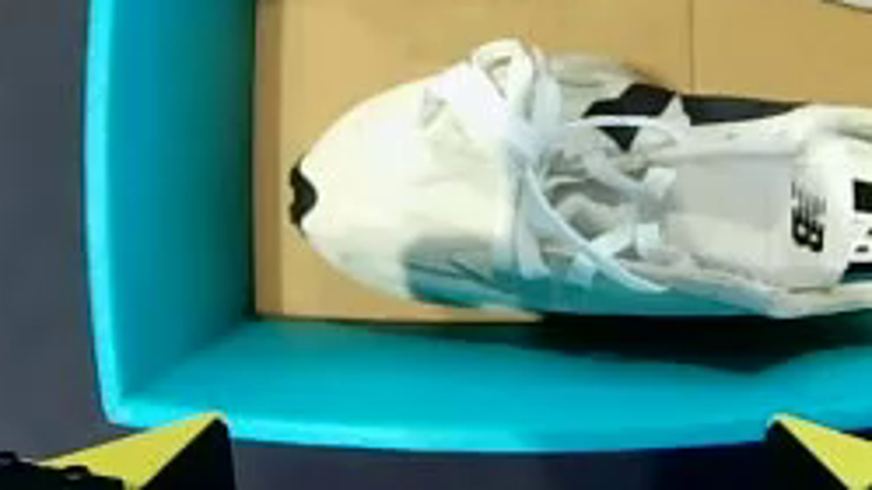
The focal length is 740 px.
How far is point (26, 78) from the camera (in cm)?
34.1
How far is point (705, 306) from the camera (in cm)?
24.3
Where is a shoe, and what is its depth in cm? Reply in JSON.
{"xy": [527, 176], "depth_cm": 24.8}
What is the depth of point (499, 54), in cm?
26.3
